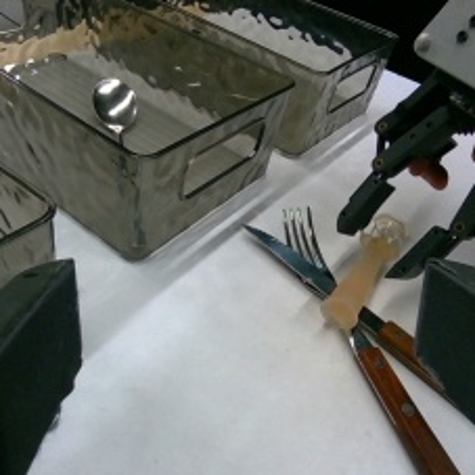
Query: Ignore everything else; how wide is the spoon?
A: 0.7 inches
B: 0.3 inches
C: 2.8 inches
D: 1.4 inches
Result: D
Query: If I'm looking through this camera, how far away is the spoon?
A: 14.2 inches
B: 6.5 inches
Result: A
